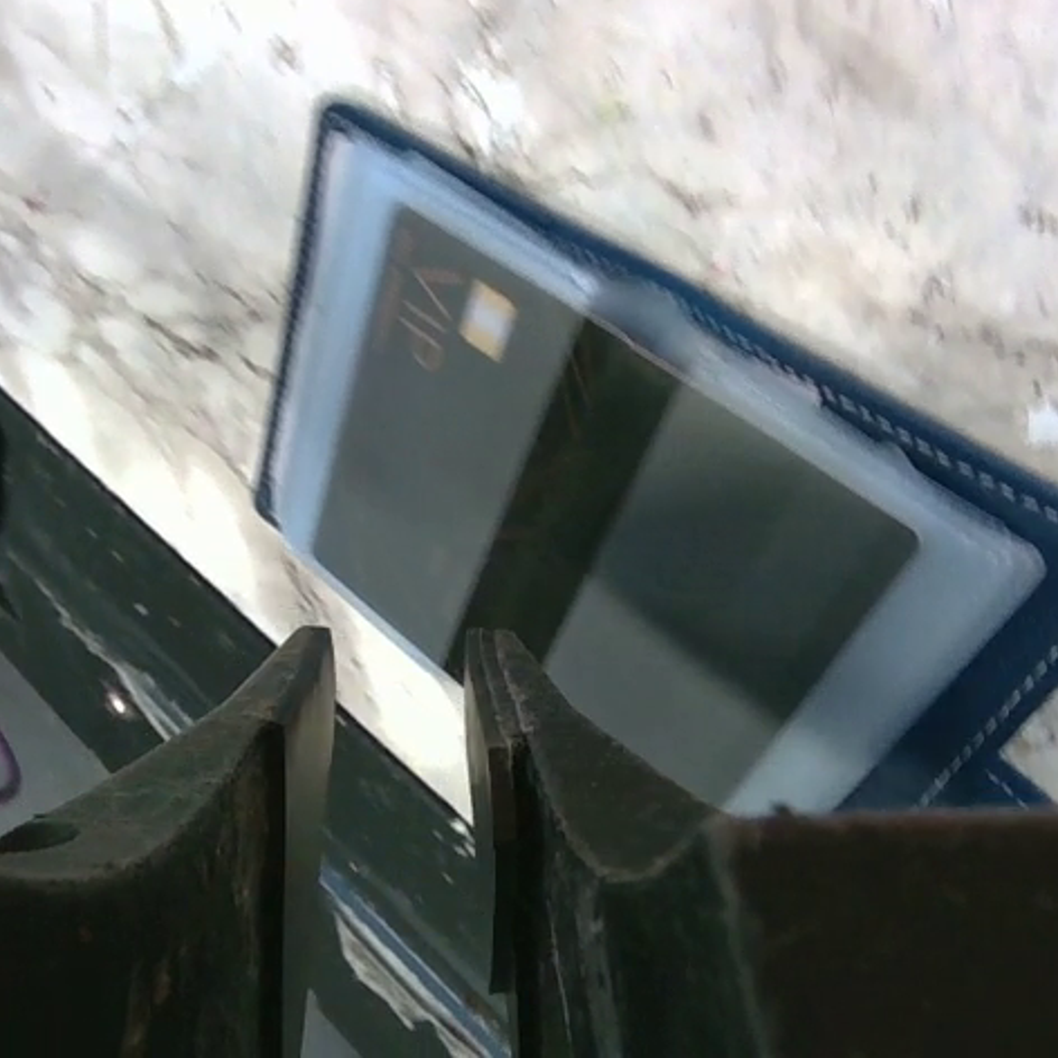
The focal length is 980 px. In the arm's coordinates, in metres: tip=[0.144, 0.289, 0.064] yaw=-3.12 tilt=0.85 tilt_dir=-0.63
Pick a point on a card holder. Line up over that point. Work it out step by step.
Card holder: pixel (944, 772)
Going straight down, the gripper lands at: (553, 564)
Error right in the image ≈ 0.068 m
Error up in the image ≈ -0.017 m
Image right, in the arm's axes = (cos(yaw), sin(yaw)) = (cos(-3.12), sin(-3.12)) = (-1.000, -0.022)
Image up, in the arm's axes = (-sin(yaw), cos(yaw)) = (0.022, -1.000)
Move = error right × image right + error up × image up = 0.068 × (-1.000, -0.022) + (-0.017) × (0.022, -1.000) = (-0.068, 0.016) m
New position = tip + move = (0.144, 0.289) + (-0.068, 0.016) = (0.076, 0.305) m
Length of the move = √((-0.068)² + 0.016²) = 0.070 m
Lined up already (within 0.02 m)? 0.070 ≥ 0.02, so no
